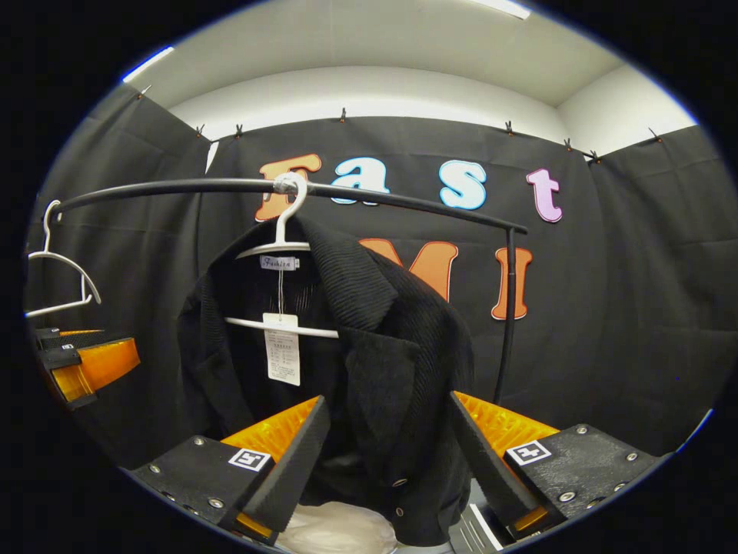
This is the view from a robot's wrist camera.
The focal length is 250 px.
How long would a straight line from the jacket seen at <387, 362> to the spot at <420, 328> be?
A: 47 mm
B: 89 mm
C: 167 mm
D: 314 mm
A

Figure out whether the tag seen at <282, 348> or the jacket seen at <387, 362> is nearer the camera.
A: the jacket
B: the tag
A

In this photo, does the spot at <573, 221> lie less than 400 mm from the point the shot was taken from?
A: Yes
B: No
B

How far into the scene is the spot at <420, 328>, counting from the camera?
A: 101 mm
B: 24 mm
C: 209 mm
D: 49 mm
C

